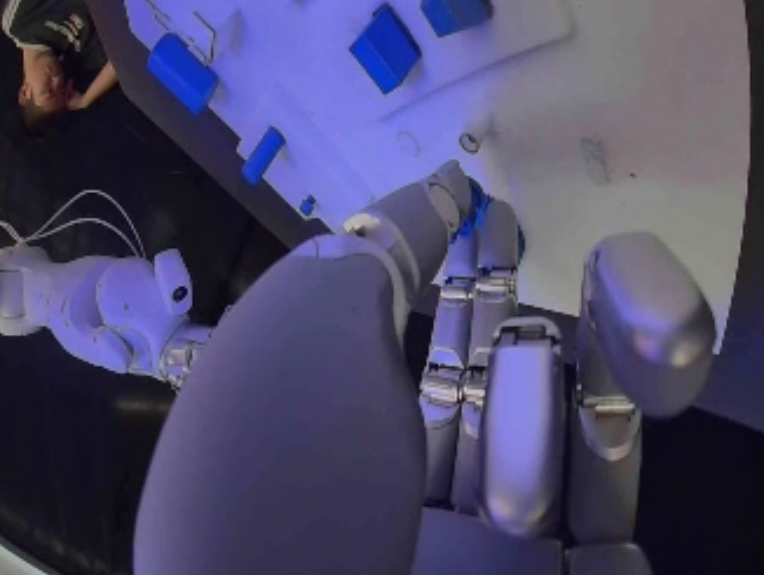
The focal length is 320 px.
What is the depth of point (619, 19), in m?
0.064
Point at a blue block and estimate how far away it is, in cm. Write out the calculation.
Position in the image: (385, 50)
Edges: (367, 27), (406, 74)
Size in the image = sqrt((406 - 367)^2 + (74 - 27)^2) = 61 px
Physical size ≈ 2.0 cm
Distance = focal length * physical size / size in the image = 320 * 2.0 / 61 = 10.5 cm
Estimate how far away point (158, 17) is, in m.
0.166
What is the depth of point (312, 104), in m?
0.194
